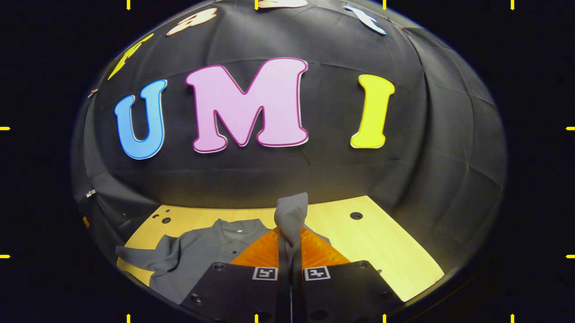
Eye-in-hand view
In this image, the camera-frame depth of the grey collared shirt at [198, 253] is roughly 32cm.
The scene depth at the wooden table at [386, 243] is 32cm.
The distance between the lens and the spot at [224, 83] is 32cm.
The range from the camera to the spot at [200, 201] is 53cm.
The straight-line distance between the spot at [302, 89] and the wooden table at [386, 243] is 59cm.
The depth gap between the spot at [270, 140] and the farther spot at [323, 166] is 8cm.
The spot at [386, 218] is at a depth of 44cm.
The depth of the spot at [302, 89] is 36cm.
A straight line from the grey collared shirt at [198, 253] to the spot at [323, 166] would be 55cm long.
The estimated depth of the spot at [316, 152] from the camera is 47cm.
